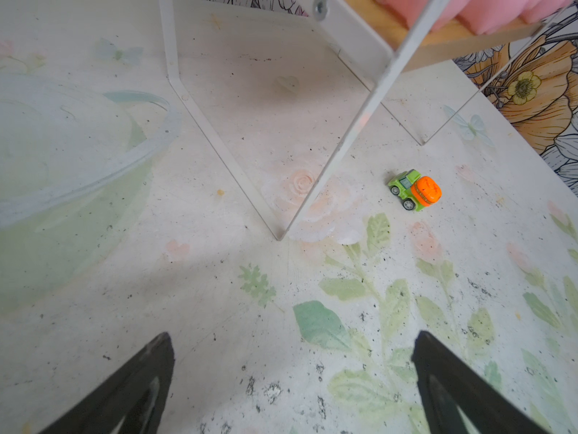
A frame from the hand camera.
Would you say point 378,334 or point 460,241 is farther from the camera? point 460,241
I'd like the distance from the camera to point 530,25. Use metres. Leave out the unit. 0.201
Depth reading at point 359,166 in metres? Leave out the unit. 0.300
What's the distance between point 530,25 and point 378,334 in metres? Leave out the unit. 0.283
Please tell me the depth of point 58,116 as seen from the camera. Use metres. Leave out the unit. 0.207
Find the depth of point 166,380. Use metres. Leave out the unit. 0.092
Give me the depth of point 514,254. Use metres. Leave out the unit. 0.318
